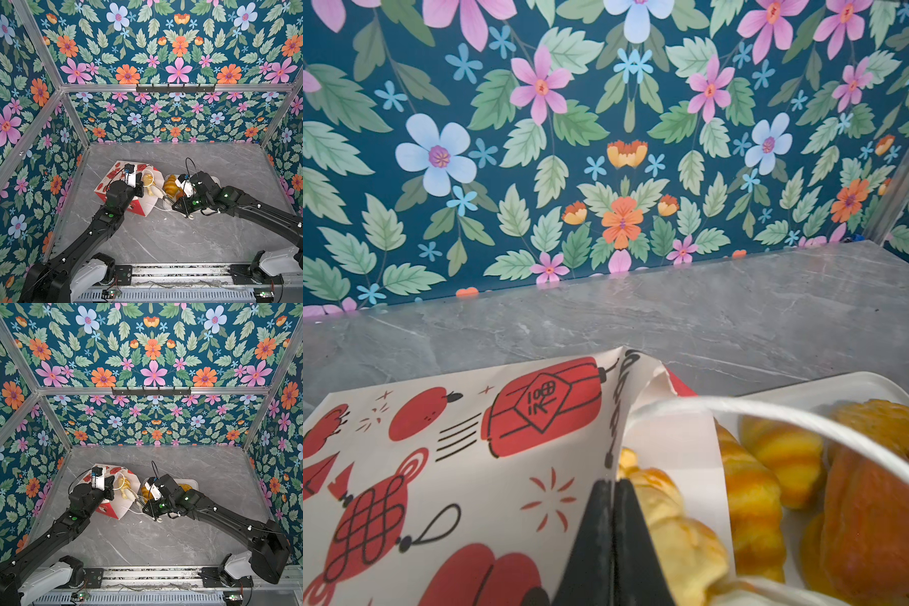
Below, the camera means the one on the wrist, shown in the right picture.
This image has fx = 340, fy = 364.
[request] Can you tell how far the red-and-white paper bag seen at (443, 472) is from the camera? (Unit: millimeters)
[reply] Somewhere near 142 millimeters.
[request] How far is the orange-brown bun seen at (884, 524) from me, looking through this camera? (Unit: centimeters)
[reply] It's 22.1 centimeters away.
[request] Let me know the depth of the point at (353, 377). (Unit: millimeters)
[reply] I'd estimate 387 millimeters.
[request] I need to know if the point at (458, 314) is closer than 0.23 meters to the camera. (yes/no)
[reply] No
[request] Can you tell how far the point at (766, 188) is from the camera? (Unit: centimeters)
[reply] The depth is 59.7 centimeters.
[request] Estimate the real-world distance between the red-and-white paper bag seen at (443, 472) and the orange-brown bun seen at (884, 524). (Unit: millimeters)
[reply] ~278 millimeters
